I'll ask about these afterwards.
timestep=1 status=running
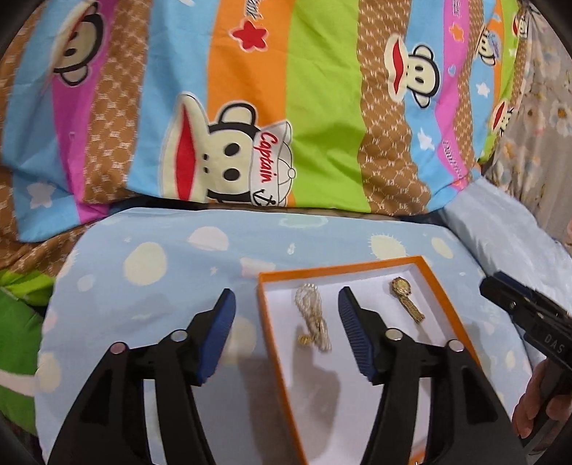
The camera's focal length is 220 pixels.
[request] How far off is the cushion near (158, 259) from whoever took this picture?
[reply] roughly 20.8 cm
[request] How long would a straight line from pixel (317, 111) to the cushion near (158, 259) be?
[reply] roughly 31.9 cm
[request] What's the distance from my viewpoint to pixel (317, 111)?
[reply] roughly 33.1 cm
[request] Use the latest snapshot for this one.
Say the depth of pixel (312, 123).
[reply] roughly 33.4 cm
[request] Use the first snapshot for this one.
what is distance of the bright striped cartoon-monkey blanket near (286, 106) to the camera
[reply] roughly 31.6 cm
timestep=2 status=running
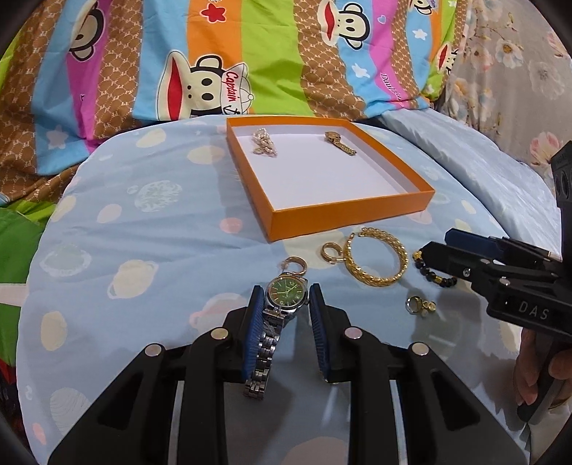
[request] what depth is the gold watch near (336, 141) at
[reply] roughly 32.4 cm
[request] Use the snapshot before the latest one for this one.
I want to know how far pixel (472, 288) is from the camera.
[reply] roughly 26.6 cm
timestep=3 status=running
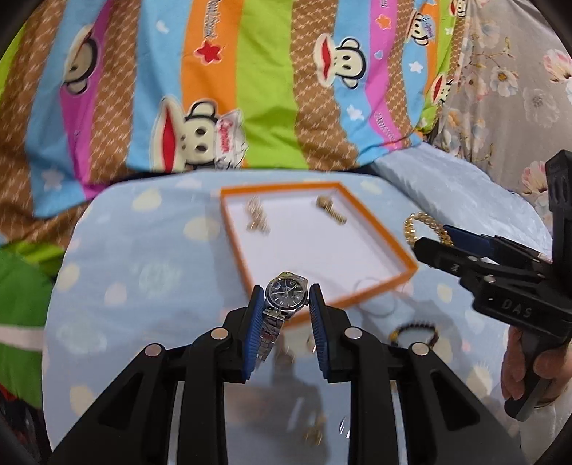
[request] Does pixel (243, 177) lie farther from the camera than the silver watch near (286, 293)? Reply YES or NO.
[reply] YES
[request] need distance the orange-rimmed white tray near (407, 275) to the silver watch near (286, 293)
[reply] roughly 19.8 cm
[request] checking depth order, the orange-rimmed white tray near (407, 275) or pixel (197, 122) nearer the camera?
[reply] the orange-rimmed white tray near (407, 275)
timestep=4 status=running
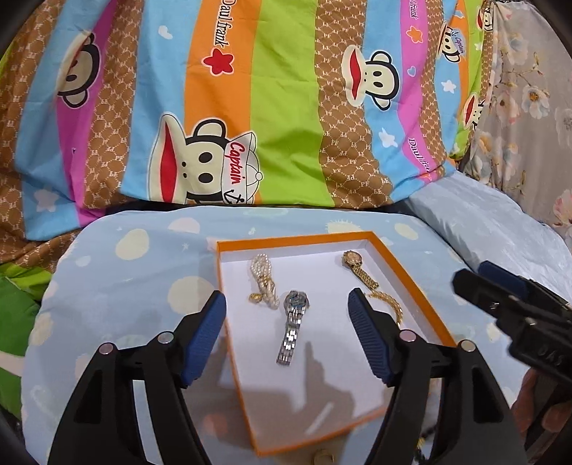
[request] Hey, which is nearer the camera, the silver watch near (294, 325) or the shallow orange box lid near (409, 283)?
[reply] the silver watch
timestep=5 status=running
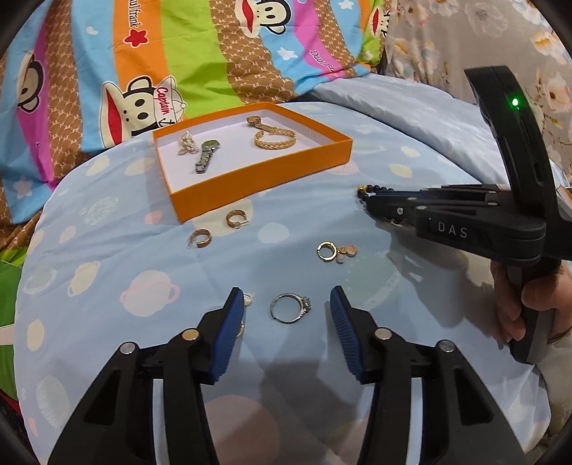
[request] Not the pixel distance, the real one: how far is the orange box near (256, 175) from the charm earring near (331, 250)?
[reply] roughly 9.4 cm
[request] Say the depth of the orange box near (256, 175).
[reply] roughly 19.7 cm
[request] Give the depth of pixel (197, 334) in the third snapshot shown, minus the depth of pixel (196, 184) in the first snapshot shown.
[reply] -13.0 cm
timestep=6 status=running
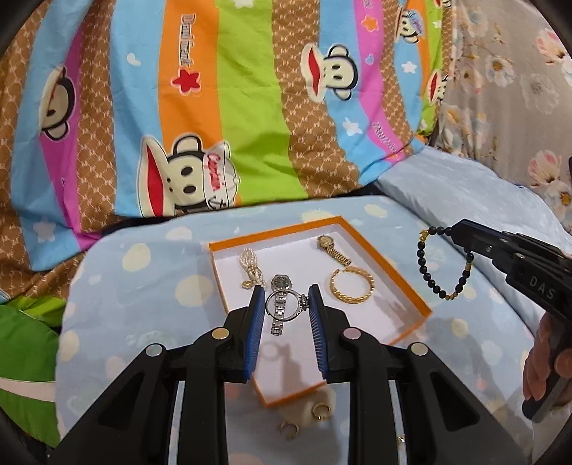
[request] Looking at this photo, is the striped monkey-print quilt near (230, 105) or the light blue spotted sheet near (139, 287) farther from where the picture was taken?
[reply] the striped monkey-print quilt
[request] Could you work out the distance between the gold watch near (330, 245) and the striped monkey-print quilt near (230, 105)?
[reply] roughly 36.0 cm
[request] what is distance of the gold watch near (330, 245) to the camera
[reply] roughly 31.7 cm
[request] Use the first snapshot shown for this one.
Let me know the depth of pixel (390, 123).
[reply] roughly 37.9 cm
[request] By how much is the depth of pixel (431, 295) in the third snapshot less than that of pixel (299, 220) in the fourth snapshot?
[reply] 9.0 cm
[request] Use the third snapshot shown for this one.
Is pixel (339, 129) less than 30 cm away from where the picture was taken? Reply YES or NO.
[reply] NO
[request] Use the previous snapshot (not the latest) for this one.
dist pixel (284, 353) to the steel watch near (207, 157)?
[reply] roughly 22.9 cm
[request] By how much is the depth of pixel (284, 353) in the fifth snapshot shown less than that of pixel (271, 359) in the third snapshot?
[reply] 5.9 cm
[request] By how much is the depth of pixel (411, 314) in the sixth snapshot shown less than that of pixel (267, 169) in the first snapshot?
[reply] 10.2 cm
